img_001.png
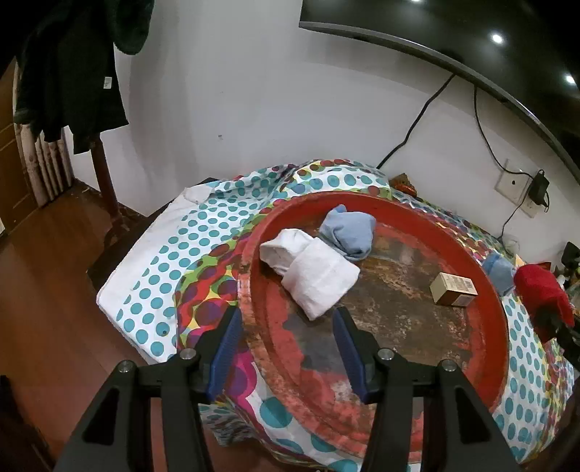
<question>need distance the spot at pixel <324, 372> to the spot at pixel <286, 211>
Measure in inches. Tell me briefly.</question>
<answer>It comes to 6.7 inches.</answer>
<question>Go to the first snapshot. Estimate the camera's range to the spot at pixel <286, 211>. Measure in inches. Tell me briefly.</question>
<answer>I'd estimate 9.8 inches.</answer>
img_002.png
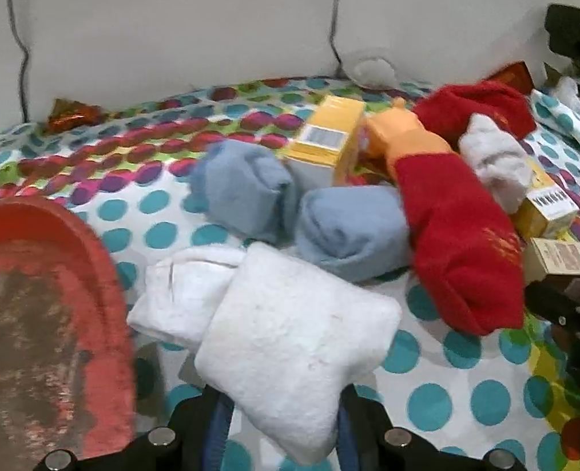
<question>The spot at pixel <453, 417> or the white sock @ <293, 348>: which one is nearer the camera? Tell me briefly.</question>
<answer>Closer: the white sock @ <293, 348></answer>
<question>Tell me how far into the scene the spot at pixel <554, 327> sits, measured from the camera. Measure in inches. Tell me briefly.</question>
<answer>I'd estimate 6.7 inches.</answer>
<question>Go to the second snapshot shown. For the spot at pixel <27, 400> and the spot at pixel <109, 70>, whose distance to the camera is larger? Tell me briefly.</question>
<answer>The spot at pixel <109, 70> is further away.</answer>
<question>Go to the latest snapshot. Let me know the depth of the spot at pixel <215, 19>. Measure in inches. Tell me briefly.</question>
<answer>The depth is 12.3 inches.</answer>
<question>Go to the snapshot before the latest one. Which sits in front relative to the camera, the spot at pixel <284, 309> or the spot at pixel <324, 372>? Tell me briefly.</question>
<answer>I'd say the spot at pixel <324, 372>.</answer>
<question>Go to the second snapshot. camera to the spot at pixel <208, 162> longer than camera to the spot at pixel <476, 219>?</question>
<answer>Yes</answer>
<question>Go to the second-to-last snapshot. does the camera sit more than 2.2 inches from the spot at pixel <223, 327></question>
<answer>Yes</answer>
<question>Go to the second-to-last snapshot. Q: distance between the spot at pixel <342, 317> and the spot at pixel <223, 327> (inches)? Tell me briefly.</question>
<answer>About 2.2 inches, straight-line.</answer>
